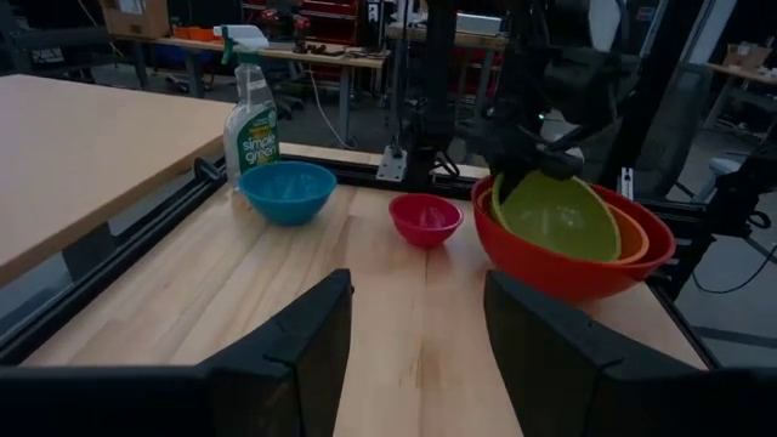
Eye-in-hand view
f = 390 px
The orange bowl at pixel (573, 279) on the left side of the tool? (Y/N)
N
Going 67 centimeters along the direction the fingers point: short of the orange bowl at pixel (573, 279) still? (Y/N)
N
